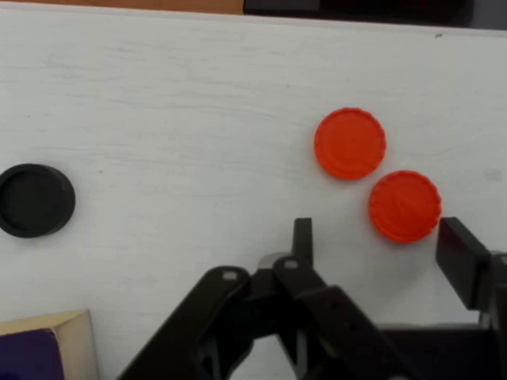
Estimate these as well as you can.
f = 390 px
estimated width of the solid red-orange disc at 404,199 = 3.1 cm
